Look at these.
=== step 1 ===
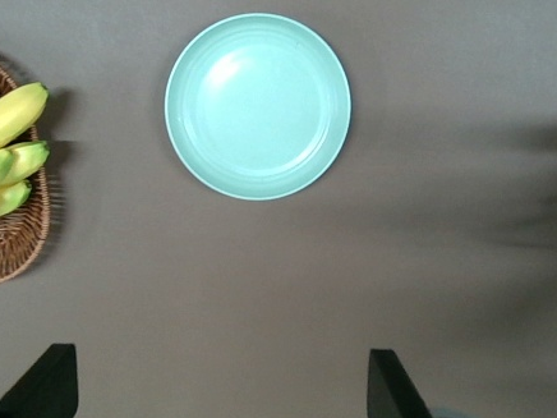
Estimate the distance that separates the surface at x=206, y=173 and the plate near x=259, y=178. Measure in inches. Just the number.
2.4

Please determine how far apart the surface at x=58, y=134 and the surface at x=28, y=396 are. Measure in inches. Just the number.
19.3

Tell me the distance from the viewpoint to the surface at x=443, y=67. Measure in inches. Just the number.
21.4

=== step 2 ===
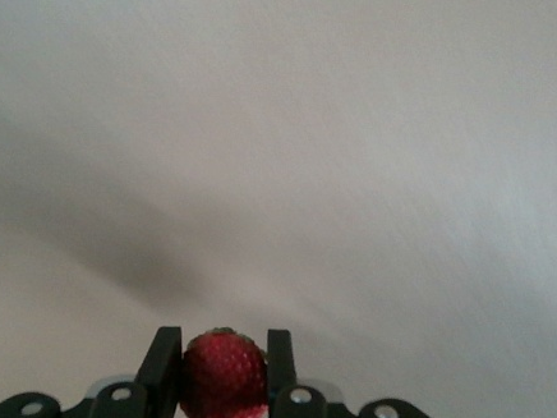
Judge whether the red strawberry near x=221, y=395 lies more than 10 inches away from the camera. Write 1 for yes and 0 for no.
0

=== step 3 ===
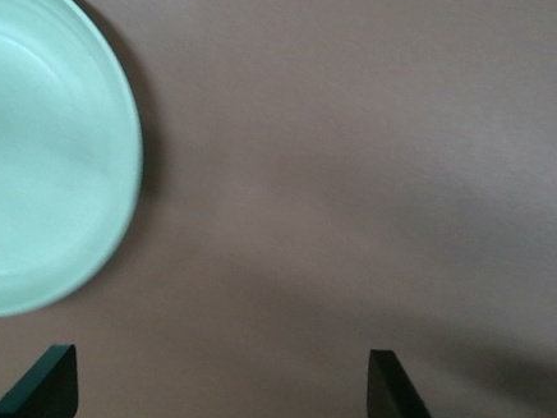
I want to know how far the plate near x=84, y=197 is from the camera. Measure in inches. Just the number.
10.9

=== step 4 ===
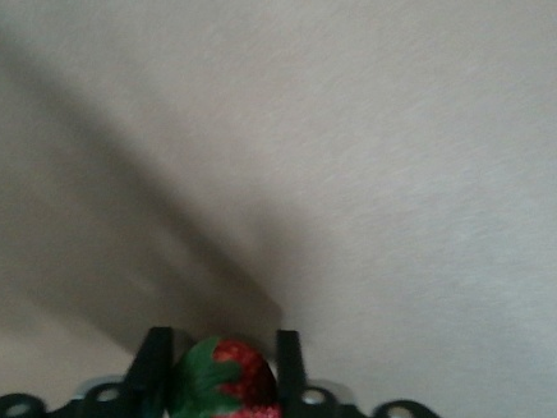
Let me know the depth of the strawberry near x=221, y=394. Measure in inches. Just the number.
5.3

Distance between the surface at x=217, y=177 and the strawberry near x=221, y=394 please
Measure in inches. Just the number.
2.4

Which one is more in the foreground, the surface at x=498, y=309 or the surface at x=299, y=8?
surface at x=299, y=8

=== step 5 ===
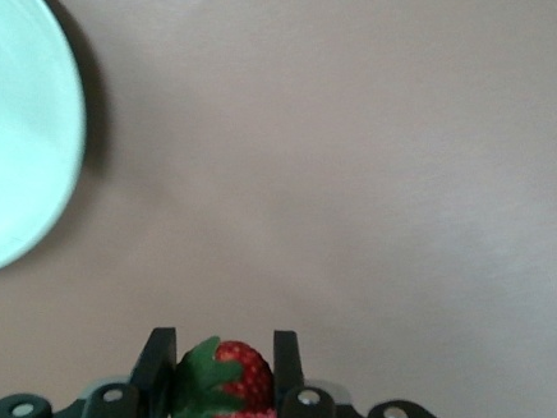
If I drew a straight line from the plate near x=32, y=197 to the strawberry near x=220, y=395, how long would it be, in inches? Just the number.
8.0

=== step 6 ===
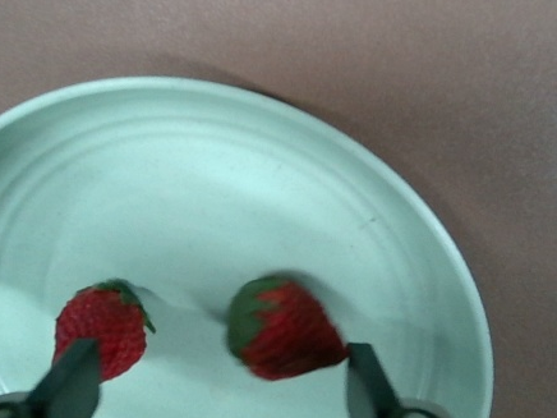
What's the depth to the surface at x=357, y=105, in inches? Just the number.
6.0

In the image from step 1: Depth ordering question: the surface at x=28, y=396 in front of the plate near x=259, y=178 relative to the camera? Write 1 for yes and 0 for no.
1

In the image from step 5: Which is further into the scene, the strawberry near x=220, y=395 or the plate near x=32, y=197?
plate

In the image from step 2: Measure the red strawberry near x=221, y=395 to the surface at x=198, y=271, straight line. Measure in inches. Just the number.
3.1

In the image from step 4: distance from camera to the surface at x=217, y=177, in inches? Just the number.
5.6

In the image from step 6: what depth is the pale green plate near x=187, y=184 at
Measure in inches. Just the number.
6.4

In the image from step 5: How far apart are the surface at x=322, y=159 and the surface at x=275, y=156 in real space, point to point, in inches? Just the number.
1.1

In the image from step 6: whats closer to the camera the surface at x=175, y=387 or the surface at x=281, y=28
surface at x=281, y=28

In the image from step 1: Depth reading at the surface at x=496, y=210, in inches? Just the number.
23.1

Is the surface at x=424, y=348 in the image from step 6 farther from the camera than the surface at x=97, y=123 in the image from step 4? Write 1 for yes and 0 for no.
1

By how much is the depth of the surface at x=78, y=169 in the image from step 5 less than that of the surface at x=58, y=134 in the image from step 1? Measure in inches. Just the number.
10.3

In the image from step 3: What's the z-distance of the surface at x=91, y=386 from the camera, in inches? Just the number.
12.5

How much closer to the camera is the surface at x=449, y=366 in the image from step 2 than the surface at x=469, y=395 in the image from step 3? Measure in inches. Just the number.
3.7

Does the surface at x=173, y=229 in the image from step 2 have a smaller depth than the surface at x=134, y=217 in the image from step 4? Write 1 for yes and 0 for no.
0

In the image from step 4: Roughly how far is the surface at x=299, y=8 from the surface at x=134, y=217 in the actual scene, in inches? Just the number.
3.0

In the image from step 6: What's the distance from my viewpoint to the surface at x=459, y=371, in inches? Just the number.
6.3

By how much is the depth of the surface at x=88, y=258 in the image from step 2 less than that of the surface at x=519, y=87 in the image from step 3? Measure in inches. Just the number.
2.5

